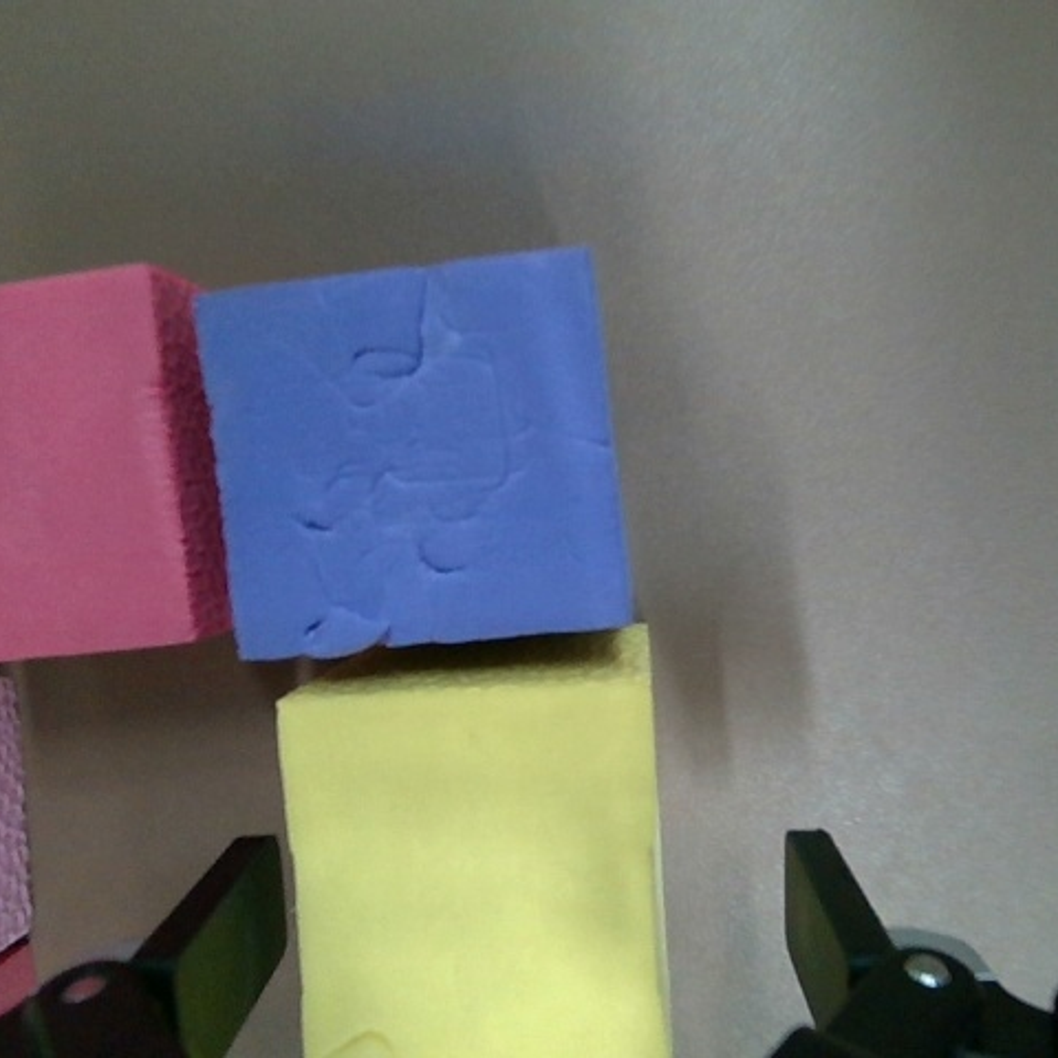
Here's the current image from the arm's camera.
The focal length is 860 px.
how far and which way, in camera directions (left/right, up/down, forward/back), is the purple block at pixel (413,452) from the yellow block at pixel (477,851)? Give it in cm. A rough figure will do. Use signs: + is left and up and forward. -> 1, 6, 0
Is the purple block at pixel (413,452) narrow enough relative to a 10 centimeters gripper opening? True or false? -> true
To land on the yellow block at pixel (477,851), should the red block at pixel (27,499) move up or down on screen? -> down
To get the red block at pixel (27,499) over to the yellow block at pixel (477,851), would it have to go right or left in the image? -> right
